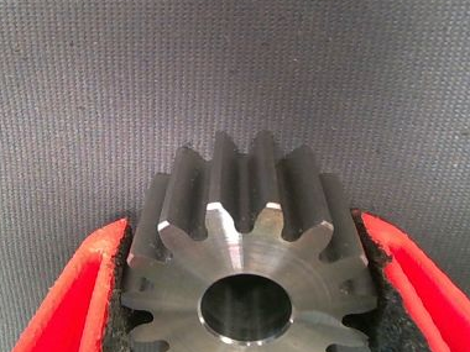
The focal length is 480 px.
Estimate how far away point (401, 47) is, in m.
0.083
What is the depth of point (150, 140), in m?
0.094
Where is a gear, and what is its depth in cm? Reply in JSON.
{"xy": [247, 261], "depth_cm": 7.3}
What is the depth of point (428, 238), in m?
0.099
